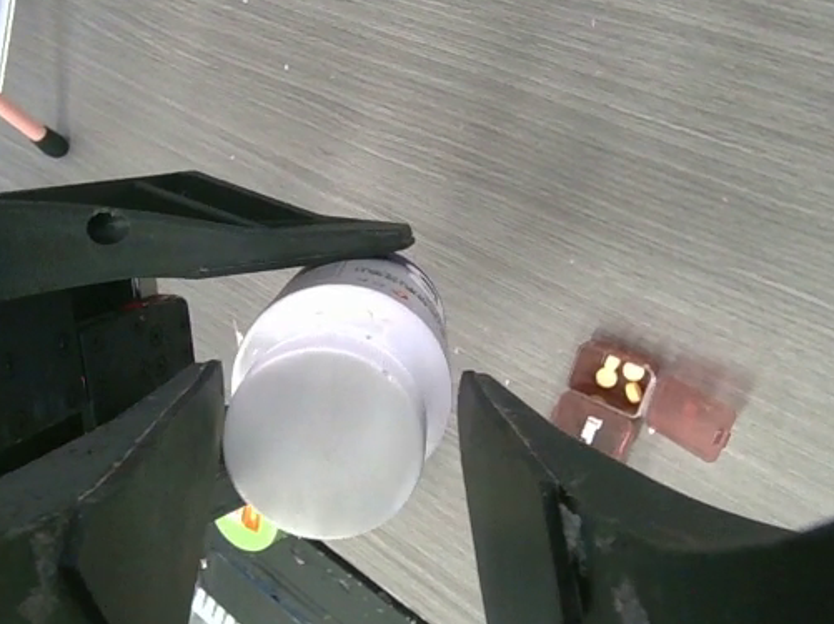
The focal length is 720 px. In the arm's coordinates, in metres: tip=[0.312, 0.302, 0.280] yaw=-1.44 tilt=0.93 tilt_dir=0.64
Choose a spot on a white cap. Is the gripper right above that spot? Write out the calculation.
White cap: at (327, 421)
Spot straight below the gripper: (334, 384)
Offset right in the picture ≈ 0.009 m
Offset up in the picture ≈ -0.004 m
Picture right, in the arm's axes = (cos(yaw), sin(yaw)) = (cos(-1.44), sin(-1.44)) = (0.130, -0.991)
Picture up, in the arm's axes = (-sin(yaw), cos(yaw)) = (0.991, 0.130)
Move = offset right * picture right + offset up * picture up = 0.009 * (0.130, -0.991) + (-0.004) * (0.991, 0.130) = (-0.003, -0.009) m
Goal = tip + move = (0.312, 0.302) + (-0.003, -0.009) = (0.309, 0.293) m
Distance to move = sqrt((-0.003)^2 + (-0.009)^2) = 0.009 m
Lined up (within 0.02 m)? 0.009 < 0.02, so yes
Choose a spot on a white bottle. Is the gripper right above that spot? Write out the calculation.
White bottle: at (342, 371)
Spot straight below the gripper: (334, 384)
Offset right in the picture ≈ 0.011 m
Offset up in the picture ≈ 0.006 m
Picture right, in the arm's axes = (cos(yaw), sin(yaw)) = (cos(-1.44), sin(-1.44)) = (0.130, -0.991)
Picture up, in the arm's axes = (-sin(yaw), cos(yaw)) = (0.991, 0.130)
Move = offset right * picture right + offset up * picture up = 0.011 * (0.130, -0.991) + 0.006 * (0.991, 0.130) = (0.007, -0.010) m
Goal = tip + move = (0.312, 0.302) + (0.007, -0.010) = (0.319, 0.292) m
Distance to move = sqrt(0.007^2 + (-0.010)^2) = 0.012 m
Lined up (within 0.02 m)? 0.012 < 0.02, so yes
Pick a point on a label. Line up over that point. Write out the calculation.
Label: at (387, 277)
Spot straight below the gripper: (334, 384)
Offset right in the picture ≈ -0.005 m (measured in the arm's xy plane; from this camera angle, the point appears right of the landing spot)
Offset up in the picture ≈ 0.020 m
Picture right, in the arm's axes = (cos(yaw), sin(yaw)) = (cos(-1.44), sin(-1.44)) = (0.130, -0.991)
Picture up, in the arm's axes = (-sin(yaw), cos(yaw)) = (0.991, 0.130)
Move = offset right * picture right + offset up * picture up = -0.005 * (0.130, -0.991) + 0.020 * (0.991, 0.130) = (0.019, 0.008) m
Goal = tip + move = (0.312, 0.302) + (0.019, 0.008) = (0.331, 0.310) m
Distance to move = sqrt(0.019^2 + 0.008^2) = 0.021 m
Lined up before the move (within 0.02 m)? 0.021 >= 0.02, so no
